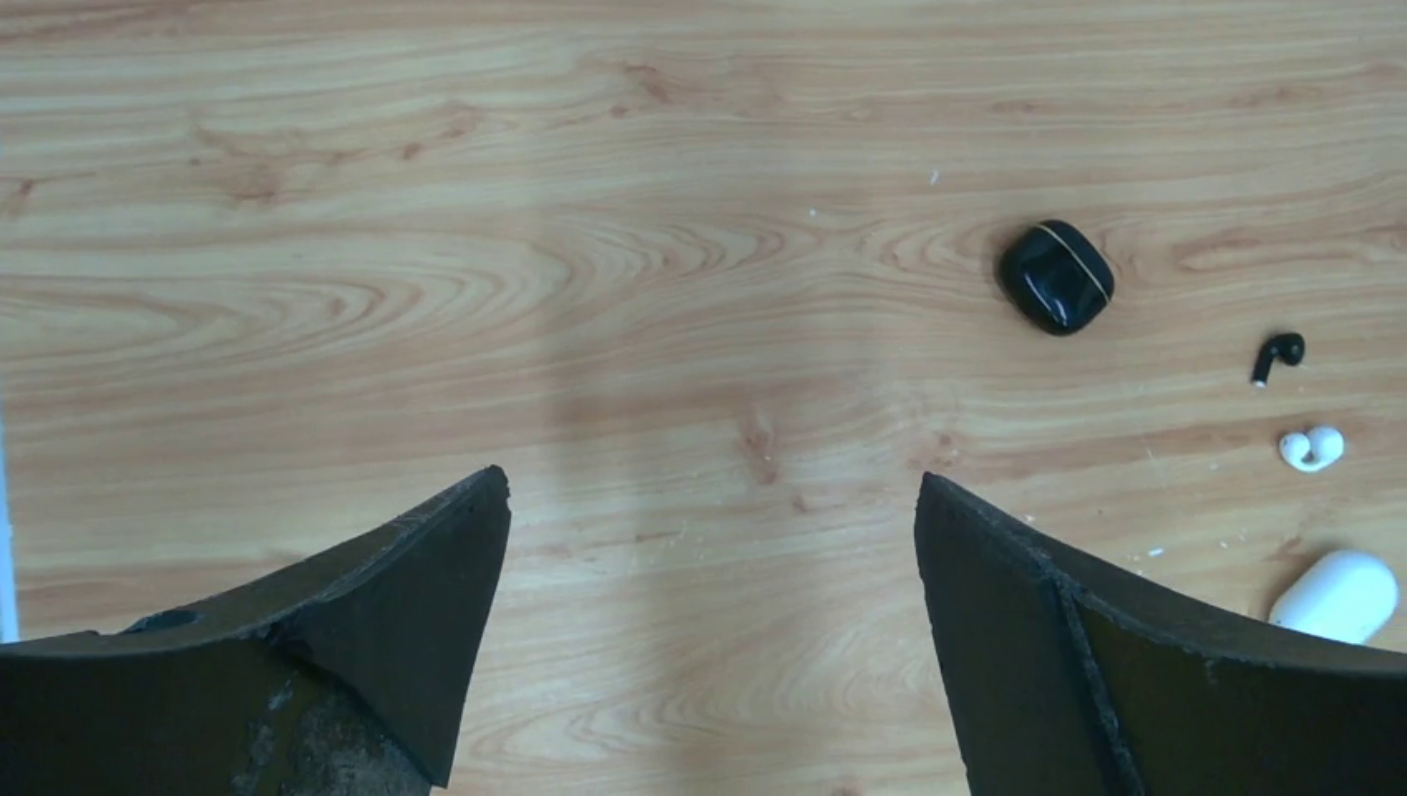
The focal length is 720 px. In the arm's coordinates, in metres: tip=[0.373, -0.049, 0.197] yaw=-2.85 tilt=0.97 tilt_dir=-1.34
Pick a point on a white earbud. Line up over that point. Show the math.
White earbud: pixel (1311, 451)
Where the gripper would land: (671, 473)
Gap right in the picture ~ 0.330 m
Gap up in the picture ~ 0.016 m
Picture right, in the arm's axes = (cos(yaw), sin(yaw)) = (cos(-2.85), sin(-2.85)) = (-0.958, -0.287)
Picture up, in the arm's axes = (-sin(yaw), cos(yaw)) = (0.287, -0.958)
Move = gap right * picture right + gap up * picture up = 0.330 * (-0.958, -0.287) + 0.016 * (0.287, -0.958) = (-0.312, -0.110) m
Goal = tip + move = (0.373, -0.049) + (-0.312, -0.110) = (0.061, -0.159) m
Distance to move = sqrt((-0.312)**2 + (-0.110)**2) = 0.331 m
Lined up to begin with (within 0.02 m)? 0.331 >= 0.02, so no
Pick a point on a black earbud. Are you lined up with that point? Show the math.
Black earbud: pixel (1281, 349)
Where the gripper would land: (671, 473)
Gap right in the picture ~ 0.311 m
Gap up in the picture ~ 0.067 m
Picture right, in the arm's axes = (cos(yaw), sin(yaw)) = (cos(-2.85), sin(-2.85)) = (-0.958, -0.287)
Picture up, in the arm's axes = (-sin(yaw), cos(yaw)) = (0.287, -0.958)
Move = gap right * picture right + gap up * picture up = 0.311 * (-0.958, -0.287) + 0.067 * (0.287, -0.958) = (-0.279, -0.153) m
Goal = tip + move = (0.373, -0.049) + (-0.279, -0.153) = (0.094, -0.202) m
Distance to move = sqrt((-0.279)**2 + (-0.153)**2) = 0.318 m
Lined up (within 0.02 m)? 0.318 >= 0.02, so no
